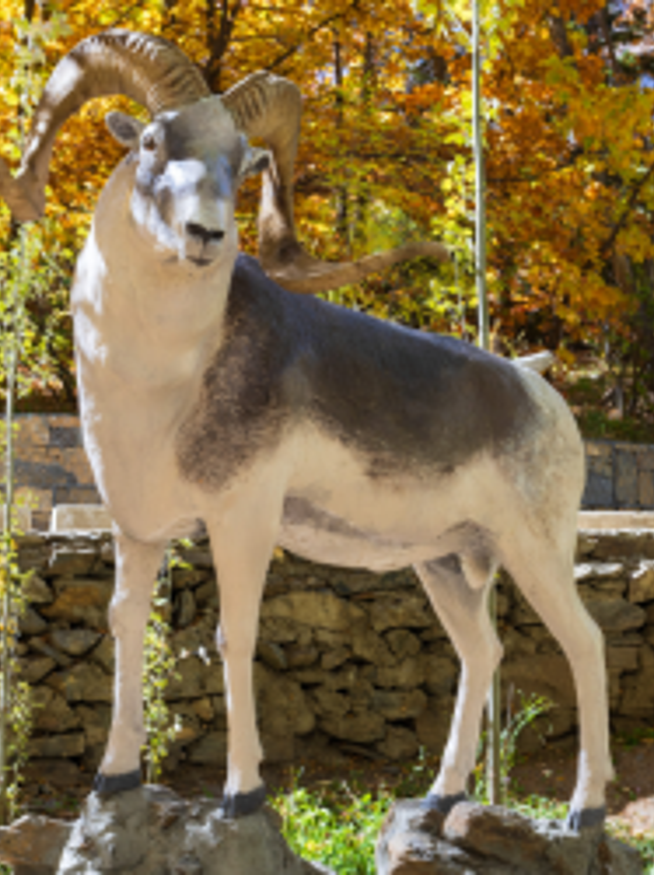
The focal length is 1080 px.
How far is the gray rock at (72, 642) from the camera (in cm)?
544.9
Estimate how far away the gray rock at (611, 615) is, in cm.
674.0
